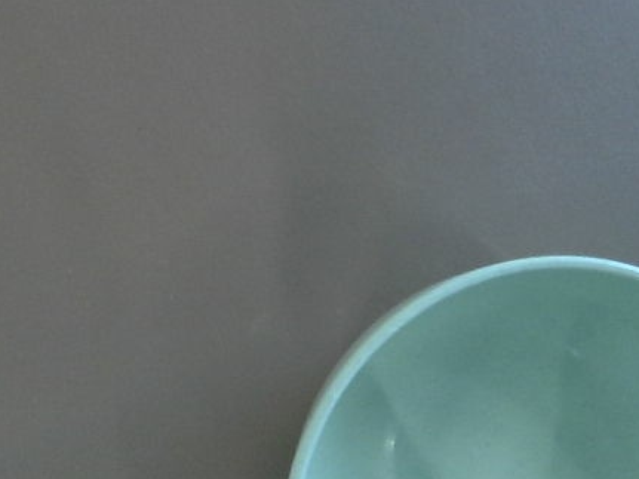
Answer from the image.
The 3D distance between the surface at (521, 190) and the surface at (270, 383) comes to 0.104 meters.
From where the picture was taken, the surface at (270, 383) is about 0.222 meters away.
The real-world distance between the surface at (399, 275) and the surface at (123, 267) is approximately 0.088 meters.
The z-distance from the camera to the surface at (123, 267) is 0.213 meters.
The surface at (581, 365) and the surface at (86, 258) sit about 0.159 meters from each other.
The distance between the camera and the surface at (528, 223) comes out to 0.233 meters.
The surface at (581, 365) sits 0.225 meters from the camera.
